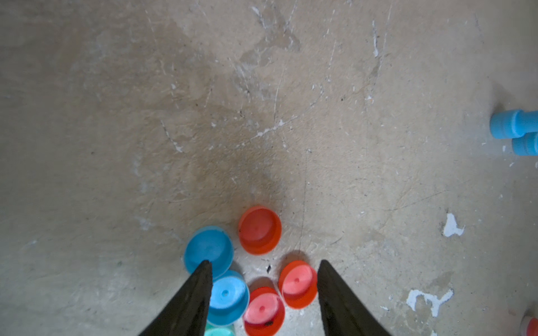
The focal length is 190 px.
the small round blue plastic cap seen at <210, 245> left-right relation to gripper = left
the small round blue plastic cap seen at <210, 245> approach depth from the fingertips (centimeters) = 1.2
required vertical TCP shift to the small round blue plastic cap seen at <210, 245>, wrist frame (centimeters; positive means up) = 0.3
